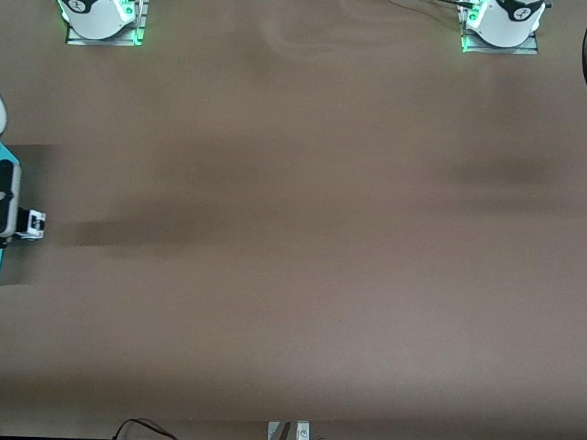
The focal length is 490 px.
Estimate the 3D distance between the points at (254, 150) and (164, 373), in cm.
53.0
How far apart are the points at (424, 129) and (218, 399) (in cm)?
76.4
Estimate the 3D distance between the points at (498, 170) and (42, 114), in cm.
109.8
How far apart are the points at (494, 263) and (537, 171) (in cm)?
25.2
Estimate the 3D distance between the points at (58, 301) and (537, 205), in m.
1.077
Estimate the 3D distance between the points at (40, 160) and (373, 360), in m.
0.889
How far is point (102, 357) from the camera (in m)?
1.002
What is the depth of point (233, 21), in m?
1.259
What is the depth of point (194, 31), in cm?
126.2
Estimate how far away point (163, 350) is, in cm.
100.9
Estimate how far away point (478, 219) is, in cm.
109.7
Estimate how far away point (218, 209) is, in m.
1.108
